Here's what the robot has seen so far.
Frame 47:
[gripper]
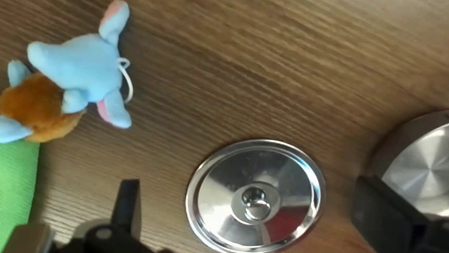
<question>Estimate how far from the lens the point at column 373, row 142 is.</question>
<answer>Around 27.7 centimeters.</answer>
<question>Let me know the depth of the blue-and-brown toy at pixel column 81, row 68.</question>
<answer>Around 21.0 centimeters.</answer>
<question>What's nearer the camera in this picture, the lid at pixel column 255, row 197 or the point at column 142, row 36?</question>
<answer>The point at column 142, row 36.</answer>
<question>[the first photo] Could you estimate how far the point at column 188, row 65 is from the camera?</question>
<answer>Around 24.9 centimeters.</answer>
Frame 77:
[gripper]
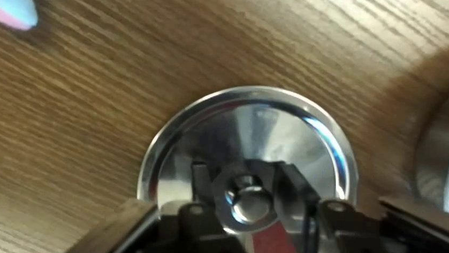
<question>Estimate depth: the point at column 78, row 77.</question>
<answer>Around 16.0 centimeters.</answer>
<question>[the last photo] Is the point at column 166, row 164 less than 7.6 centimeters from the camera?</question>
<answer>No.</answer>
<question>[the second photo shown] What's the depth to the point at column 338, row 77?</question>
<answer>Around 17.5 centimeters.</answer>
